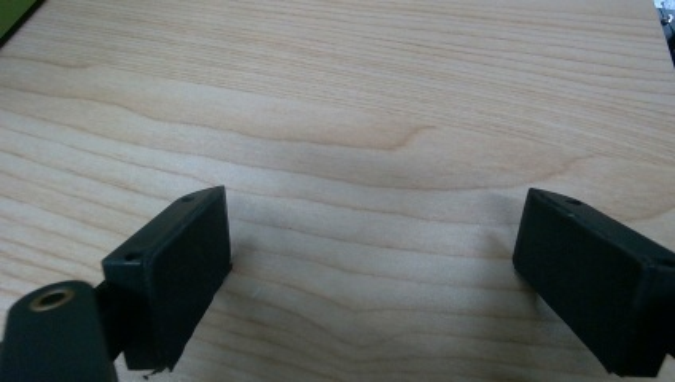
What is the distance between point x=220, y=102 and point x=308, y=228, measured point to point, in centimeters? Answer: 6.0cm
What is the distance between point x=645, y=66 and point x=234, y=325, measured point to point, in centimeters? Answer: 17.7cm
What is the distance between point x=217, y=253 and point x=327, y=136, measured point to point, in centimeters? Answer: 5.7cm
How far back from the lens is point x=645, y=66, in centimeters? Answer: 13.6cm
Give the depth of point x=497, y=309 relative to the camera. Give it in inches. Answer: 3.7in
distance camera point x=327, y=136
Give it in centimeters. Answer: 12.1cm
